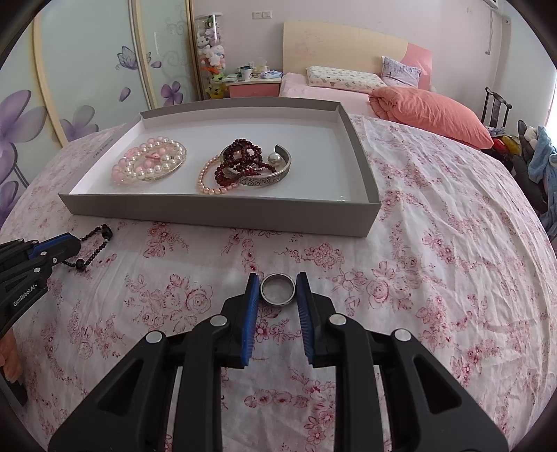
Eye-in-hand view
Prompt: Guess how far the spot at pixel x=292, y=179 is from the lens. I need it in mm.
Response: That's 189 millimeters.

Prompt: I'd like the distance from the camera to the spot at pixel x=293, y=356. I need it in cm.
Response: Around 10.0 centimeters.

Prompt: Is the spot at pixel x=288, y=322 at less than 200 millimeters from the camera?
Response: Yes.

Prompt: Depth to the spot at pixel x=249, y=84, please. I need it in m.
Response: Close to 1.514 meters.

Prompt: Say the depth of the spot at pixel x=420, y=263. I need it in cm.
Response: Approximately 13.2 centimeters.

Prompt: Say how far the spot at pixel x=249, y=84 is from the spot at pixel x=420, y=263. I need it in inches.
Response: My estimate is 73.8 inches.

